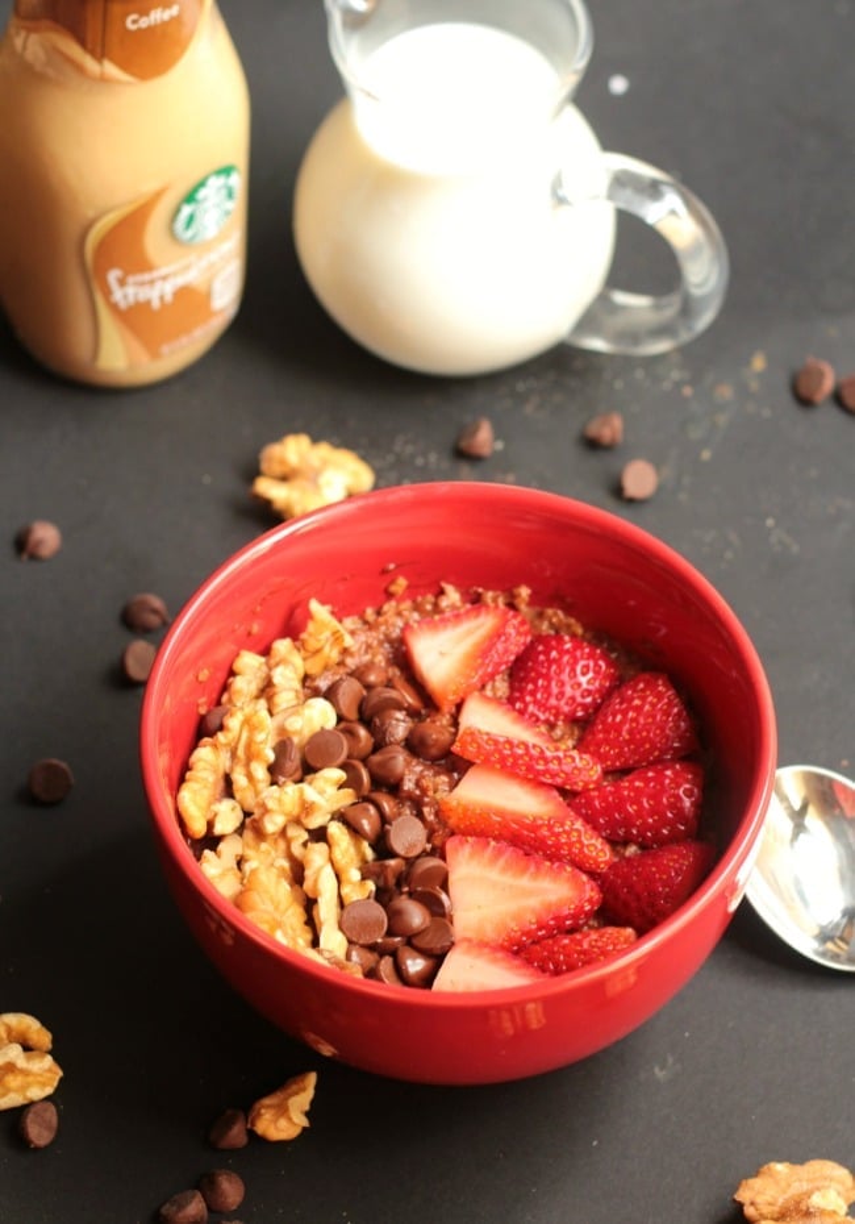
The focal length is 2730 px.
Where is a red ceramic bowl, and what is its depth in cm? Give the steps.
Location: (468, 557)
Endpoints: (453, 1078), (479, 488)
Size in the image = √((479 − 453)² + (1078 − 488)²) = 591 px
Actual size ≈ 13.3 cm
Distance from the camera = focal length × actual size / size in the image = 2730 × 13.3 / 591 = 61.4 cm
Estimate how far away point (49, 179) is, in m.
0.671
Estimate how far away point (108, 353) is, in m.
0.722
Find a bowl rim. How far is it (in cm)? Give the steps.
Location: (522, 502)
Endpoints: (144, 728), (775, 754)
Size in the image = √((775 − 144)² + (754 − 728)²) = 632 px
Actual size ≈ 13.7 cm
Distance from the camera = focal length × actual size / size in the image = 2730 × 13.7 / 632 = 59.2 cm
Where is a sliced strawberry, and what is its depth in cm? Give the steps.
Location: (524, 817)
Endpoints: (451, 790), (613, 854)
Size in the image = √((613 − 451)² + (854 − 790)²) = 174 px
Actual size ≈ 3.9 cm
Distance from the camera = focal length × actual size / size in the image = 2730 × 3.9 / 174 = 61.2 cm
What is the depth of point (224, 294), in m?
0.727
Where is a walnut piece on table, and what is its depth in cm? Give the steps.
Location: (308, 475)
Endpoints: (254, 479), (372, 471)
Size in the image = √((372 − 254)² + (479 − 471)²) = 118 px
Actual size ≈ 3.1 cm
Distance from the camera = focal length × actual size / size in the image = 2730 × 3.1 / 118 = 71.7 cm
